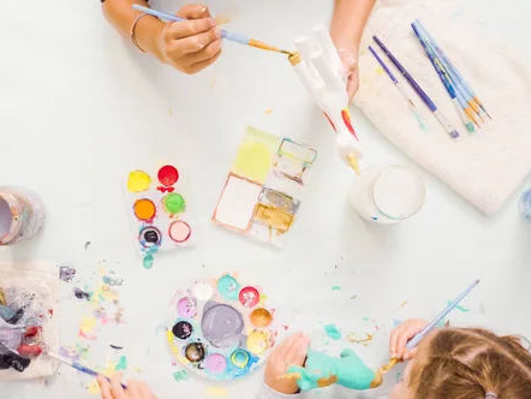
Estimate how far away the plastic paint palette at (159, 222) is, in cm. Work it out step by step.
Edge pixels: (132, 170), (151, 267)
Physical size across the view ~ 15.1 cm
Apparent size = sqrt((151 - 132)**2 + (267 - 170)**2) = 99 px
Focal length ~ 580 px
Depth = focal length * physical size / apparent size = 580 * 15.1 / 99 = 88.5 cm
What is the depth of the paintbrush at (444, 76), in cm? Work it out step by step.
Edge pixels: (415, 21), (475, 129)
Physical size across the view ~ 18.9 cm
Apparent size = sqrt((475 - 415)**2 + (129 - 21)**2) = 124 px
Depth = focal length * physical size / apparent size = 580 * 18.9 / 124 = 88.4 cm
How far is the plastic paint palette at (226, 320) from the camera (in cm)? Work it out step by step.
Edge pixels: (166, 327), (285, 327)
Physical size across the view ~ 18.1 cm
Apparent size = 285 - 166 = 119 px
Depth = focal length * physical size / apparent size = 580 * 18.1 / 119 = 88.2 cm
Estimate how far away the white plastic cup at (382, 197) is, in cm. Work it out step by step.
Edge pixels: (348, 194), (425, 194)
Physical size across the view ~ 10.8 cm
Apparent size = 425 - 348 = 77 px
Depth = focal length * physical size / apparent size = 580 * 10.8 / 77 = 81.4 cm
